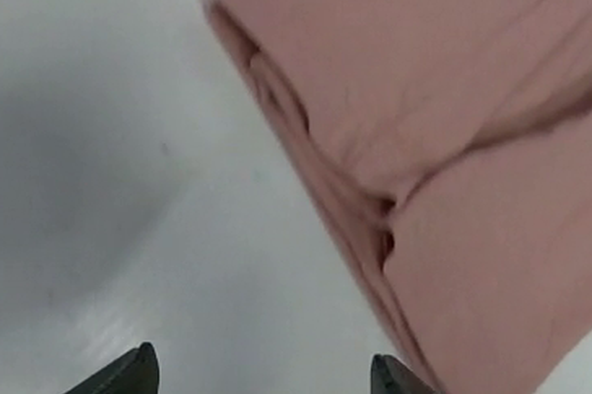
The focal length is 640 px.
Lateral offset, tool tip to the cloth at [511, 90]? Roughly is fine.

right: 0.11 meters

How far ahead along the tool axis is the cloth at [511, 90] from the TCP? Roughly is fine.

0.18 meters

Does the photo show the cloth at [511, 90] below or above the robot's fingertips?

above

